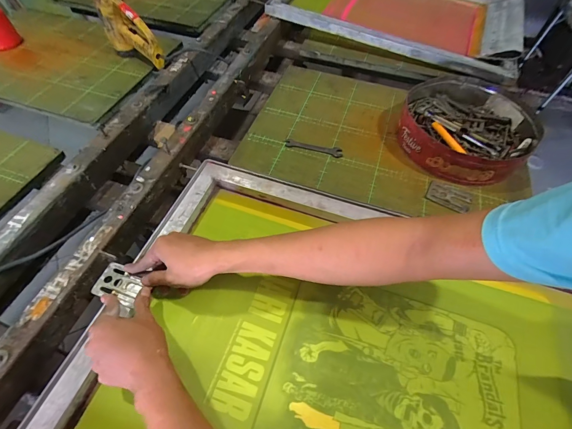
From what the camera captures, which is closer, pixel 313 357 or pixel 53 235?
pixel 313 357

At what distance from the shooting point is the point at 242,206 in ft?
1.822

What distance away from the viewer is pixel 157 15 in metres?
0.941

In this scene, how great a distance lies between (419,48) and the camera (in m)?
0.794

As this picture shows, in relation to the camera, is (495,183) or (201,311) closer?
(201,311)

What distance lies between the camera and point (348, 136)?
26.38 inches

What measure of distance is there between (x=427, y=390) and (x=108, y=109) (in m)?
0.814

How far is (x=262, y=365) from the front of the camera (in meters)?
0.409

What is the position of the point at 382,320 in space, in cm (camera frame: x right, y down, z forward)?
(14.4, 15.9, 44.4)

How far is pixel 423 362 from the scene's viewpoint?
0.411 metres

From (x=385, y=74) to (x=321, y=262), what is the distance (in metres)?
0.702

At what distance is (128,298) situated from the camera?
429 millimetres

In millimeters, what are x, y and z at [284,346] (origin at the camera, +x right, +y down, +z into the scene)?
(-2, 188, 422)

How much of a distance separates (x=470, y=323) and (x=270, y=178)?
407mm

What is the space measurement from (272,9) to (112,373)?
922mm

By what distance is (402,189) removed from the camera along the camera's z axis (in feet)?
1.930

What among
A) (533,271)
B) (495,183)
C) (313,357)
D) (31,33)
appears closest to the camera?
(533,271)

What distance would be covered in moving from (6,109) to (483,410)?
1103mm

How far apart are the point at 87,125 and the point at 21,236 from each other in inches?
12.04

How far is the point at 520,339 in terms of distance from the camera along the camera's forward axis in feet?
1.415

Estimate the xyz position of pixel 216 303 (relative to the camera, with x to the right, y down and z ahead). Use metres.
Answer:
(-0.107, 0.135, 0.453)

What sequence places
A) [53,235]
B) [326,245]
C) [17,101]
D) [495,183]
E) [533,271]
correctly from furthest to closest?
[17,101] > [495,183] > [53,235] > [326,245] > [533,271]

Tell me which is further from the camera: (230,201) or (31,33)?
(31,33)
